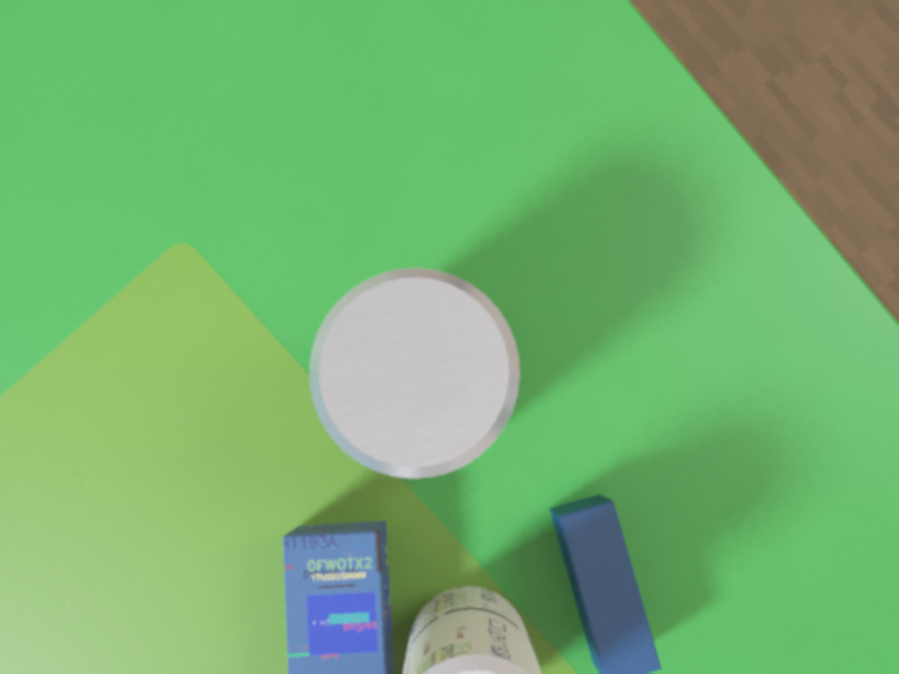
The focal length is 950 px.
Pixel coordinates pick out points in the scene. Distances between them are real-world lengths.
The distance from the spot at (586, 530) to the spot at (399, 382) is 0.119 m.
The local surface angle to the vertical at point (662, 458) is 90 deg.
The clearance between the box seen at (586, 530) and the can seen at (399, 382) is 0.044 m.
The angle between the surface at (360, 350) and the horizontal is 0 deg.
